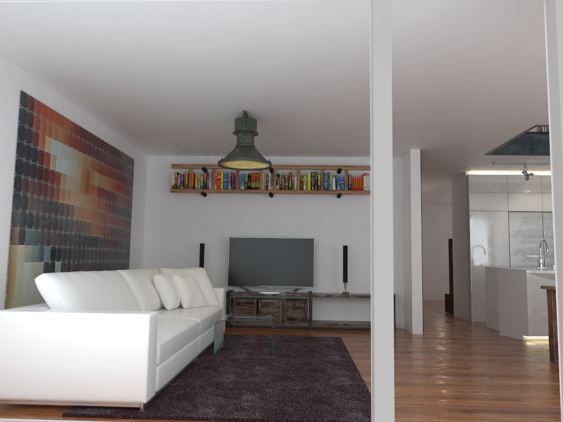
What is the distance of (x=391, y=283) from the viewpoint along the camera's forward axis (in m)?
2.21

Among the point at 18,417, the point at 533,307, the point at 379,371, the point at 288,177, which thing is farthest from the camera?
the point at 288,177

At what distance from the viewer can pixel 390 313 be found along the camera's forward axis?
2.19 metres

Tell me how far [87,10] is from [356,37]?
5.88ft

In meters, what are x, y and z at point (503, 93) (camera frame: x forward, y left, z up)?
(4.48, -2.04, 1.08)

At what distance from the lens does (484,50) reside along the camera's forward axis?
359 centimetres

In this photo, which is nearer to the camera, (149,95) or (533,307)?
(149,95)

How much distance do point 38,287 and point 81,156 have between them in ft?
7.43

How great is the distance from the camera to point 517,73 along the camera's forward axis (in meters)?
4.02

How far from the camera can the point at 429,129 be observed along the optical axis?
5.76 metres

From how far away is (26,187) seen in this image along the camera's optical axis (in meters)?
4.16

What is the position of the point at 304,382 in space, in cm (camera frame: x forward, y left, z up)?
(371, -17, -130)

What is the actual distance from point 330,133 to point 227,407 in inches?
149

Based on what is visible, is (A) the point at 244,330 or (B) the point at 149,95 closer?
(B) the point at 149,95

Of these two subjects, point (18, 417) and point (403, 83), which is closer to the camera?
point (18, 417)

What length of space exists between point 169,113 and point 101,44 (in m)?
1.68

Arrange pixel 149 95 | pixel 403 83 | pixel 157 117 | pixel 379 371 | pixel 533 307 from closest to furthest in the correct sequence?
pixel 379 371 < pixel 403 83 < pixel 149 95 < pixel 157 117 < pixel 533 307

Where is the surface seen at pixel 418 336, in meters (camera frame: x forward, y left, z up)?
(6.27, -1.76, -1.62)

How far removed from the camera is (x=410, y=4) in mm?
2976

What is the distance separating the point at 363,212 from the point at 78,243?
13.0 feet

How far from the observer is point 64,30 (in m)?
3.39

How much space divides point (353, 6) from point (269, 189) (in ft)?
14.1

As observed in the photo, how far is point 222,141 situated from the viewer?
21.2 ft
